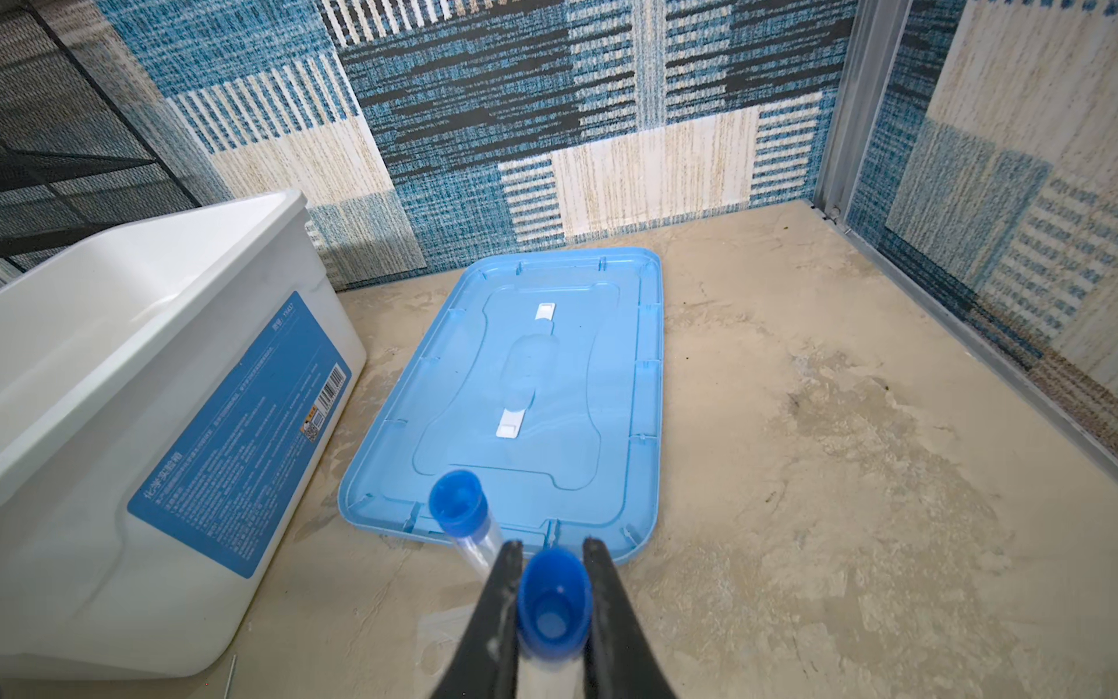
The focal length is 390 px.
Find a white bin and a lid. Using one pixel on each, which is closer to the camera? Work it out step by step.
White bin: at (165, 442), depth ≈ 22.5 cm
Lid: at (526, 394), depth ≈ 35.4 cm
Comparison: 22.5 < 35.4
Answer: white bin
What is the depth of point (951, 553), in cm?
22.1
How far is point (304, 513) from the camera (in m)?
0.320
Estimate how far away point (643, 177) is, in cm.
51.8
